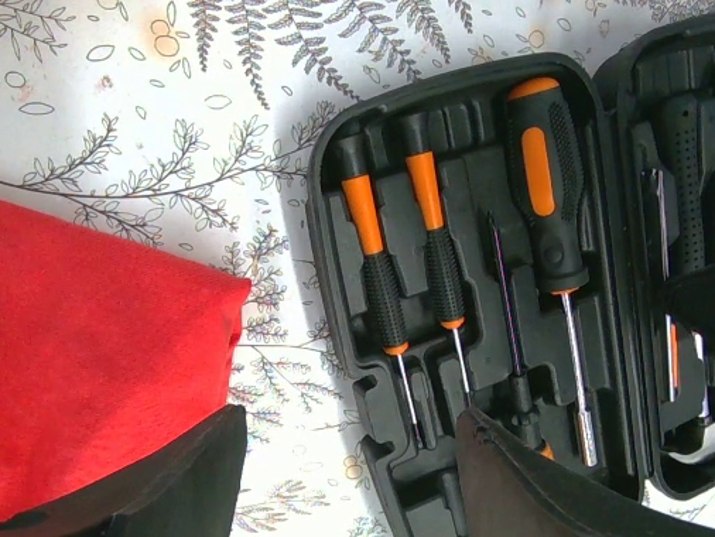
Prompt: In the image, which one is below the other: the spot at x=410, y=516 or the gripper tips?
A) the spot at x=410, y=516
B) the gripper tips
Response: A

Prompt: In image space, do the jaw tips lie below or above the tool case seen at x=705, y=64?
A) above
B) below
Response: B

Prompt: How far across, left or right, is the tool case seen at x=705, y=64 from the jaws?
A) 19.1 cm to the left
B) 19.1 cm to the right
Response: B

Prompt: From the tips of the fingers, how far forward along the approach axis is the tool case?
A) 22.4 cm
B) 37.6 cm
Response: A

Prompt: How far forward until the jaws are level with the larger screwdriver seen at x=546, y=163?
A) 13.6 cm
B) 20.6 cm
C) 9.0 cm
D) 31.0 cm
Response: A

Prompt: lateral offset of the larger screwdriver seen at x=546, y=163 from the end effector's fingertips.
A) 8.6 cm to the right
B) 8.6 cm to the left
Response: A

